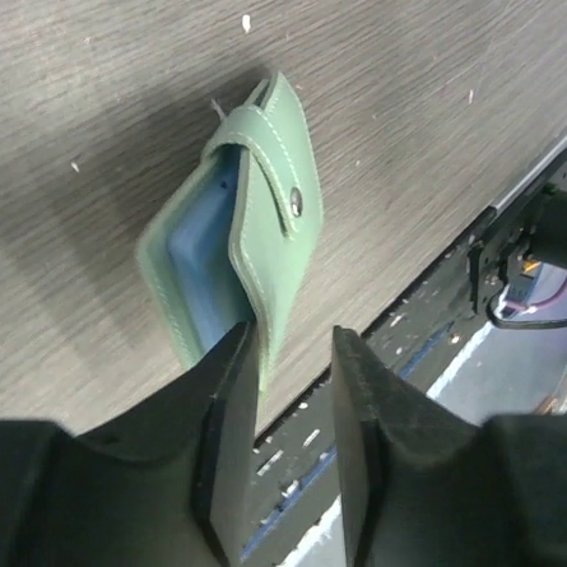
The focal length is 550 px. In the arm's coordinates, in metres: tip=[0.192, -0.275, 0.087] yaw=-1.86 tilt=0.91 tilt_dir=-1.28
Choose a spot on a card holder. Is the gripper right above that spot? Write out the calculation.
Card holder: pixel (228, 238)
Spot straight below the gripper: (138, 255)
Offset right in the image ≈ -0.002 m
Offset up in the image ≈ 0.022 m
Image right, in the arm's axes = (cos(yaw), sin(yaw)) = (cos(-1.86), sin(-1.86)) = (-0.285, -0.958)
Image up, in the arm's axes = (-sin(yaw), cos(yaw)) = (0.958, -0.285)
Move = offset right × image right + offset up × image up = -0.002 × (-0.285, -0.958) + 0.022 × (0.958, -0.285) = (0.022, -0.004) m
Goal = tip + move = (0.192, -0.275) + (0.022, -0.004) = (0.214, -0.279) m
Length of the move = √(0.022² + (-0.004)²) = 0.022 m
Lined up (within 0.02 m)? 0.022 ≥ 0.02, so no
